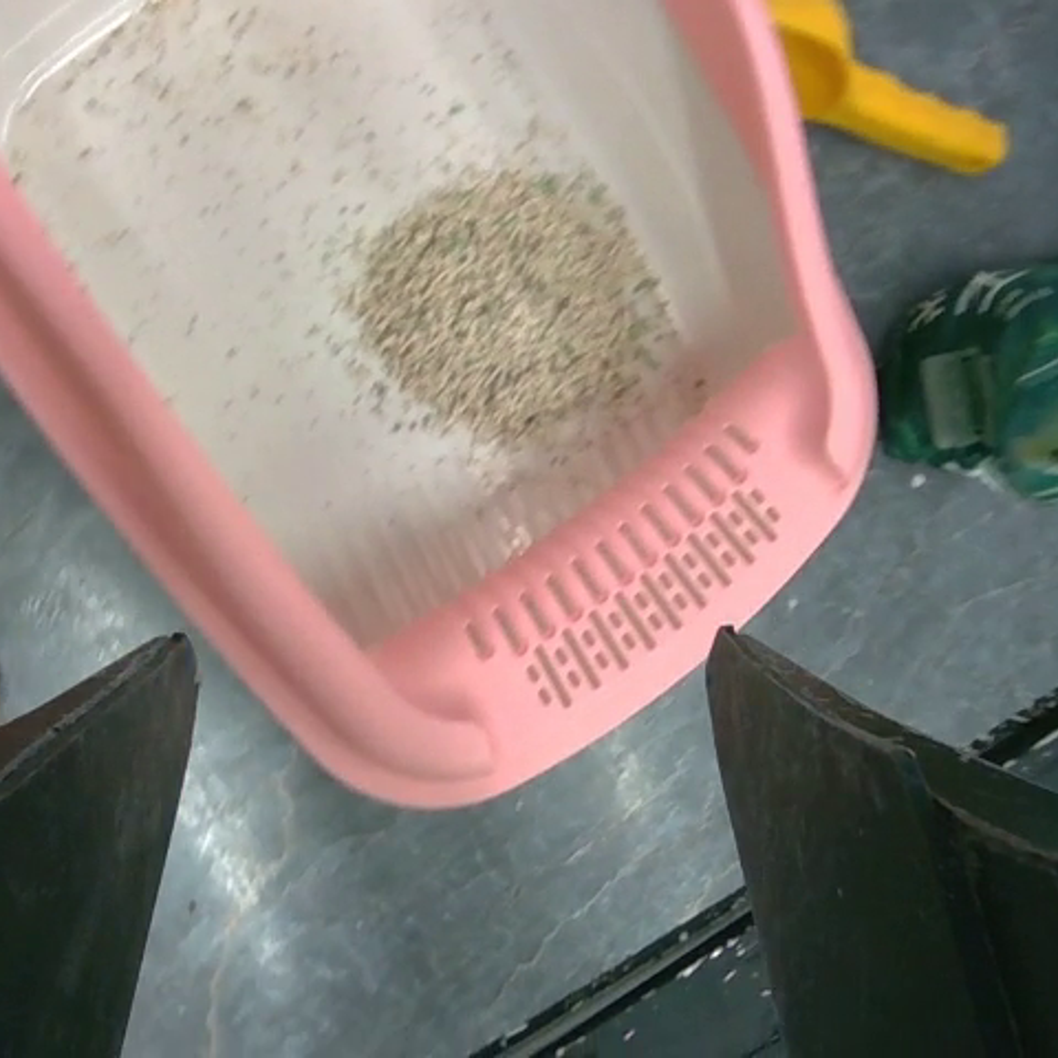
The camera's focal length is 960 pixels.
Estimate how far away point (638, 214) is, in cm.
44.5
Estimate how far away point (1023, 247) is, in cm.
51.6
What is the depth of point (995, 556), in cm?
52.5
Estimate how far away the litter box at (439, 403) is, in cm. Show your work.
True size ≈ 31.2 cm
Endpoints: (23, 403), (873, 403)
Apparent size = 873 − 23 = 850 px
Distance = focal length × true size / apparent size = 960 × 31.2 / 850 = 35.2 cm
